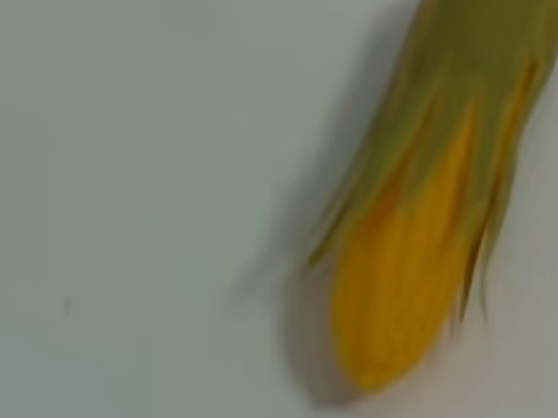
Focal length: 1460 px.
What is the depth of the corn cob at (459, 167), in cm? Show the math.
True span ≈ 4.9 cm
Edge pixels: (368, 128), (511, 190)
Span in pixels = √((511 - 368)² + (190 - 128)²) = 156 px
Distance from the camera = focal length × true span / span in pixels = 1460 × 4.9 / 156 = 45.9 cm
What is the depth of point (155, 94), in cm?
52.7
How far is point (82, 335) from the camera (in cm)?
46.1
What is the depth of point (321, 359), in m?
0.447
